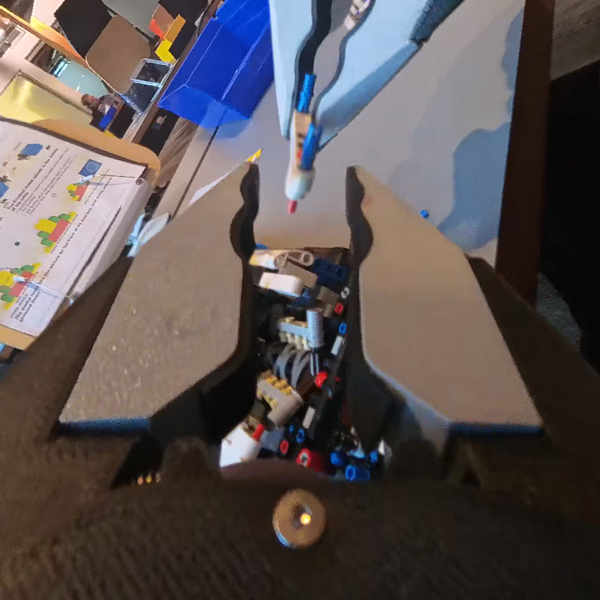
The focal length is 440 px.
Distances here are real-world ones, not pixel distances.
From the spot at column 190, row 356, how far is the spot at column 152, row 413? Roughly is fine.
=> 0.01 m
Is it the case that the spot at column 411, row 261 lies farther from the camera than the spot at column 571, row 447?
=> yep
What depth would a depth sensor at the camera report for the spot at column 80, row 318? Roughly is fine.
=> 0.08 m
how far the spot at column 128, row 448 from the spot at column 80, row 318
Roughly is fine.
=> 0.03 m
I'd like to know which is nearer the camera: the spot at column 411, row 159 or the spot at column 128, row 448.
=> the spot at column 128, row 448
